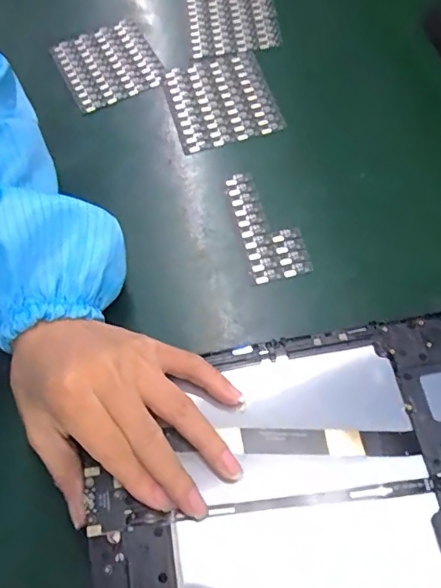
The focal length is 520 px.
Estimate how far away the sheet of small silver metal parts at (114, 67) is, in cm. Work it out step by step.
Edge pixels: (65, 82), (151, 48)
Real span ≈ 8.4 cm
Span in the image = √((151 - 65)² + (82 - 48)²) = 92 px
Distance = focal length · real span / span in the image = 520 · 8.4 / 92 = 47.5 cm
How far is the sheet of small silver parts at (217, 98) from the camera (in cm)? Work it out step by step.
Edge pixels: (172, 117), (271, 92)
Real span ≈ 8.6 cm
Span in the image = √((271 - 172)² + (117 - 92)²) = 102 px
Distance = focal length · real span / span in the image = 520 · 8.6 / 102 = 43.8 cm
